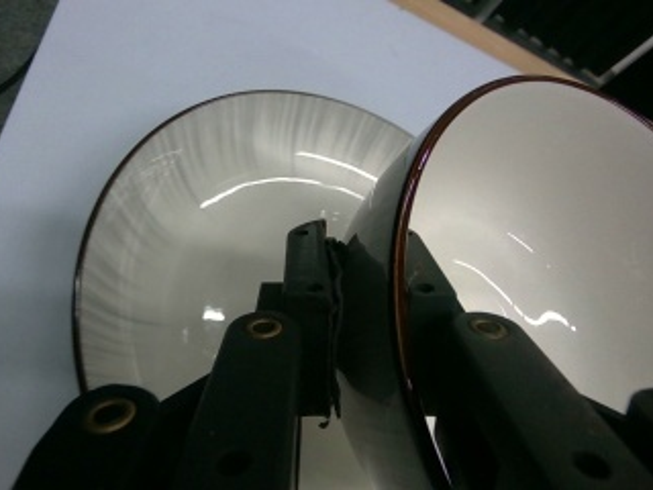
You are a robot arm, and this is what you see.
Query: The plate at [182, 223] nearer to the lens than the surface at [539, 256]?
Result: yes
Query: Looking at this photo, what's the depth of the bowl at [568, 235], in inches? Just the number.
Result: 6.8
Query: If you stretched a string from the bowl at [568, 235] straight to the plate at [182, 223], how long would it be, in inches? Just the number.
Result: 5.7
